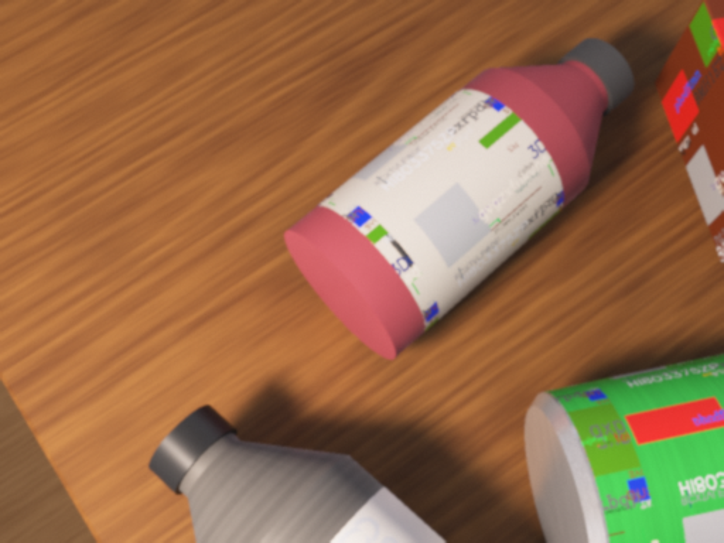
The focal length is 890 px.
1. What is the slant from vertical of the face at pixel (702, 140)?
about 0 degrees
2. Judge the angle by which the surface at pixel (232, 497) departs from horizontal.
about 34 degrees
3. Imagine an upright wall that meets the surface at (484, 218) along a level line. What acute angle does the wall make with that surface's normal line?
about 39 degrees
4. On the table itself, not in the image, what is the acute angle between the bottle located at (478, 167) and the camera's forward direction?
about 47 degrees
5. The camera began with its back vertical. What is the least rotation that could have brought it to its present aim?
about 70 degrees
